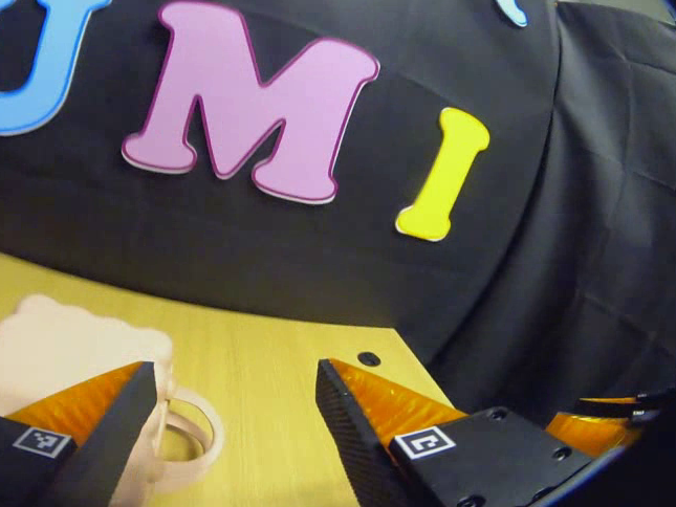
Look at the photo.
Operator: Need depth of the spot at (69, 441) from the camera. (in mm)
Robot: 56 mm
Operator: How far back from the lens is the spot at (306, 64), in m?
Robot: 0.410 m
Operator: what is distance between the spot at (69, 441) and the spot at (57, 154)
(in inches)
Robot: 20.0 in
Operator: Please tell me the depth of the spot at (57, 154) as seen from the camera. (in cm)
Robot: 34.8 cm
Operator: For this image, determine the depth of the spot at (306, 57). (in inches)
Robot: 15.9 in
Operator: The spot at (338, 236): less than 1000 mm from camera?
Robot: yes
